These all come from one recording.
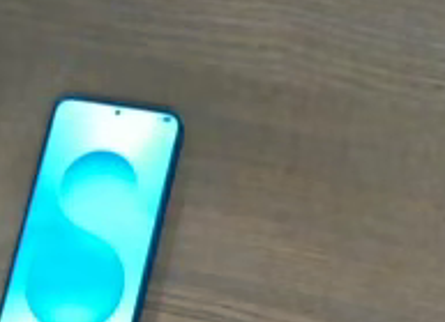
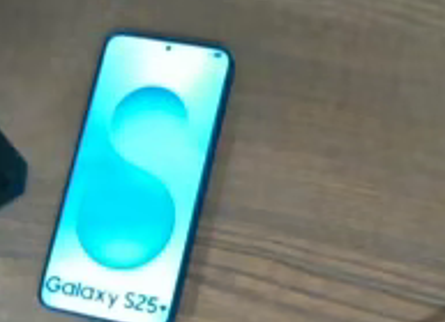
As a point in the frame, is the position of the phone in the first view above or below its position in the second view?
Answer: Below.
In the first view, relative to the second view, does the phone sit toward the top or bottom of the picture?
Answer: Bottom.
